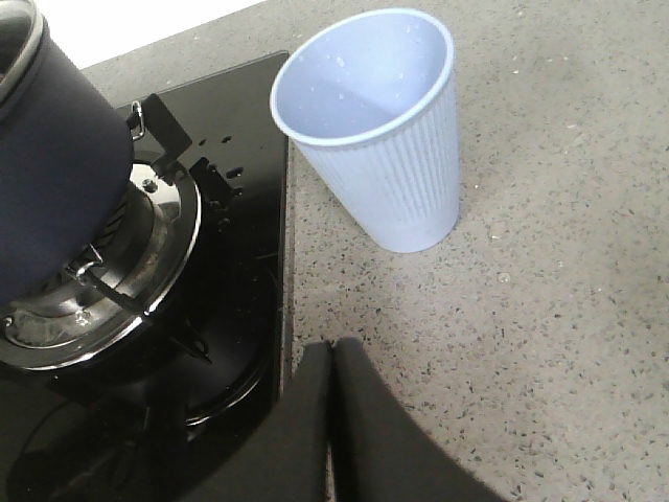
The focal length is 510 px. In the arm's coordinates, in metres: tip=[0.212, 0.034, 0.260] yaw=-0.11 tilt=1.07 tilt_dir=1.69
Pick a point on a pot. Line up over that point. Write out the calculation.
Pot: pixel (51, 158)
Where the gripper would land: (464, 495)
Gap right in the picture ≈ -0.151 m
Gap up in the picture ≈ 0.143 m
Picture right, in the arm's axes = (cos(yaw), sin(yaw)) = (cos(-0.11), sin(-0.11)) = (0.994, -0.110)
Picture up, in the arm's axes = (-sin(yaw), cos(yaw)) = (0.110, 0.994)
Move = gap right * picture right + gap up * picture up = -0.151 * (0.994, -0.110) + 0.143 * (0.110, 0.994) = (-0.134, 0.159) m
New position = tip + move = (0.212, 0.034) + (-0.134, 0.159) = (0.078, 0.193) m
Distance to move = sqrt((-0.134)^2 + 0.159^2) = 0.208 m
Already lined up (within 0.02 m)? 0.208 >= 0.02, so no
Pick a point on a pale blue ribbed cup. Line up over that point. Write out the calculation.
Pale blue ribbed cup: pixel (383, 136)
Where the gripper would land: (464, 495)
Gap right in the picture ≈ 0.009 m (as if seen from straight overhead; perspective puts the point's pixel left of the landing spot)
Gap up in the picture ≈ 0.111 m
Picture right, in the arm's axes = (cos(yaw), sin(yaw)) = (cos(-0.11), sin(-0.11)) = (0.994, -0.110)
Picture up, in the arm's axes = (-sin(yaw), cos(yaw)) = (0.110, 0.994)
Move = gap right * picture right + gap up * picture up = 0.009 * (0.994, -0.110) + 0.111 * (0.110, 0.994) = (0.021, 0.109) m
New position = tip + move = (0.212, 0.034) + (0.021, 0.109) = (0.233, 0.143) m
Distance to move = sqrt(0.021^2 + 0.109^2) = 0.111 m
Already lined up (within 0.02 m)? 0.111 >= 0.02, so no
